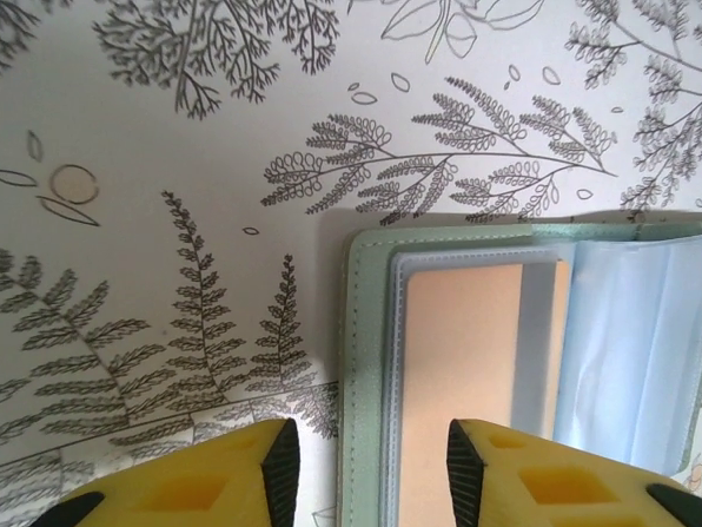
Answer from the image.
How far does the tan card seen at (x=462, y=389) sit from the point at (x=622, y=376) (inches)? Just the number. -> 2.5
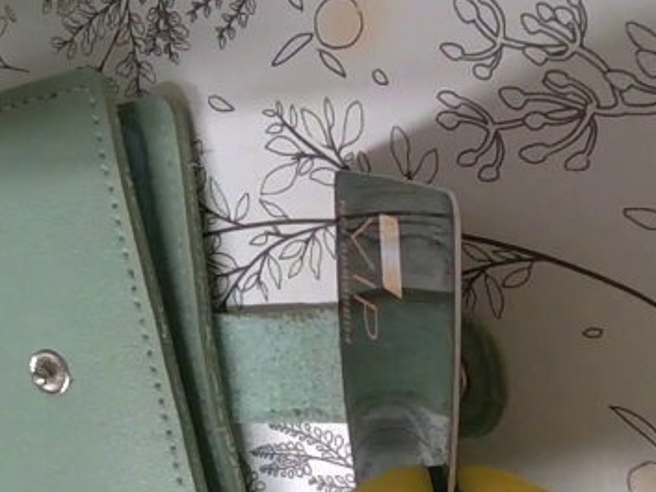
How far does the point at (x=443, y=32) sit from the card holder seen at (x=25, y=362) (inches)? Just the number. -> 4.0
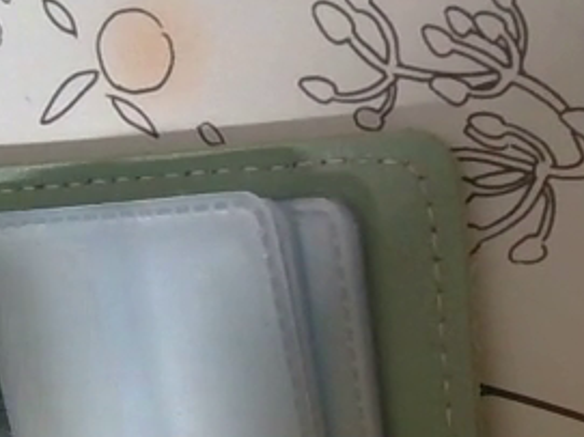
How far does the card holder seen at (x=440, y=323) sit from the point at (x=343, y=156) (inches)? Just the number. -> 0.8
